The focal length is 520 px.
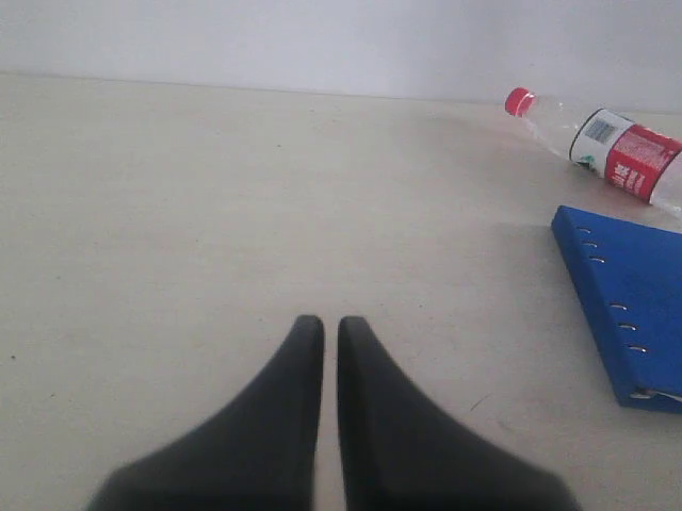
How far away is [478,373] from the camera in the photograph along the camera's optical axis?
0.34 metres

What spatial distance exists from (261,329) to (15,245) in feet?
0.65

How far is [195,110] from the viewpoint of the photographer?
609 mm

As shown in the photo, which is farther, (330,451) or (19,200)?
(19,200)

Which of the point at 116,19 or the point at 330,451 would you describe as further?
the point at 116,19

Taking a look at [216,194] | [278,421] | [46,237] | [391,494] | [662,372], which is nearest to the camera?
[391,494]

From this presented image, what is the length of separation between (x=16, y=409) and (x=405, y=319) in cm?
23.8

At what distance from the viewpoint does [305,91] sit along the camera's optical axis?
66.6 centimetres

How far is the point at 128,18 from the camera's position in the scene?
23.34 inches

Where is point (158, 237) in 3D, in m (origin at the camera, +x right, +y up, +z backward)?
(-0.142, -0.005, -0.413)

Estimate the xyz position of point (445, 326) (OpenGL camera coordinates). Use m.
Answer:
(0.075, -0.066, -0.369)

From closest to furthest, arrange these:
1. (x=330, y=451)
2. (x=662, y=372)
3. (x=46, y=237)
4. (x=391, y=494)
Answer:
(x=391, y=494) < (x=330, y=451) < (x=662, y=372) < (x=46, y=237)

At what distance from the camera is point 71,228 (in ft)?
1.35

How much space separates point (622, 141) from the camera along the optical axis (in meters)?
0.53

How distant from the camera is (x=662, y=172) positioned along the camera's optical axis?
498 mm

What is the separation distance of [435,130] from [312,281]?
0.33 m

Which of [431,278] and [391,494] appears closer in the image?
[391,494]

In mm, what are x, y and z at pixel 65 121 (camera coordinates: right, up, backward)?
(-284, 115, -551)

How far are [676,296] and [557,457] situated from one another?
17.7cm

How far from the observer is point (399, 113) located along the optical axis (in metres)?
0.67

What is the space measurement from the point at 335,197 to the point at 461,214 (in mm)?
119

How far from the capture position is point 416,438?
6.5 centimetres

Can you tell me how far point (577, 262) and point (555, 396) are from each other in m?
0.14
